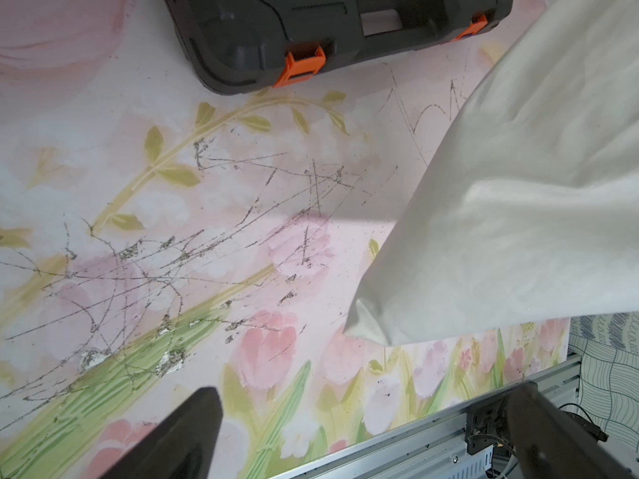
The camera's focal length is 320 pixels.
Aiming the tool tip at the black ribbed case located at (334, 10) without moving forward requires 2.3 centimetres to the left and 11.6 centimetres up.
In the gripper frame, the vertical correction needed to align with the bag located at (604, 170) is 4.3 centimetres up.
The TCP must translate sideways to align with the bag, by 11.2 centimetres to the right.
Along the gripper's pointing direction, the black ribbed case lies ahead of the fingertips by 22.4 centimetres.
